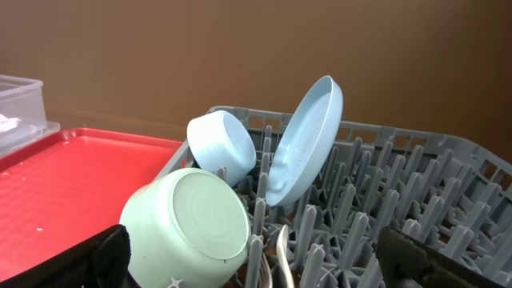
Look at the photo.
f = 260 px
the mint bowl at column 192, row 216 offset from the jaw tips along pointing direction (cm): 9
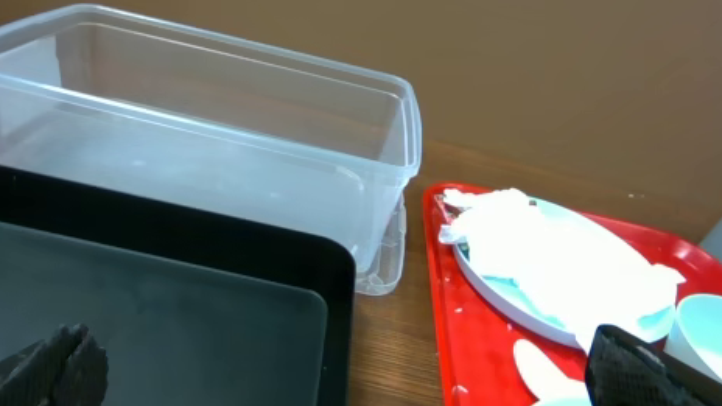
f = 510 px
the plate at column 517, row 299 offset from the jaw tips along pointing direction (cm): 23
